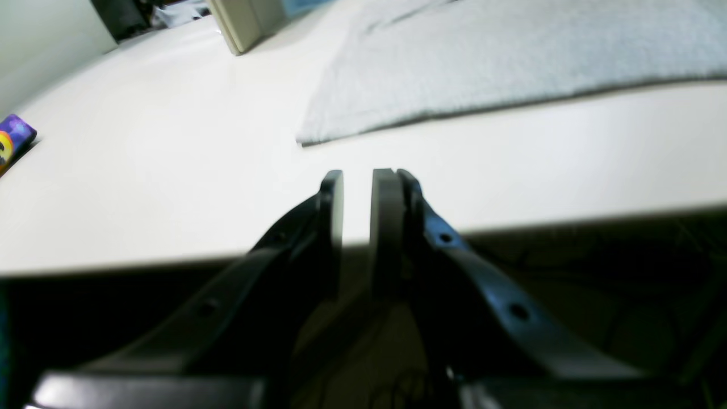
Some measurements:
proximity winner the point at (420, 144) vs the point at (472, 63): the point at (420, 144)
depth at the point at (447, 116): 214 mm
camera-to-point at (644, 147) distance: 140 mm
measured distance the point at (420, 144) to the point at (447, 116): 40 mm
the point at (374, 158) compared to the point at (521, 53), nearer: the point at (374, 158)
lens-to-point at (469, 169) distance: 166 mm
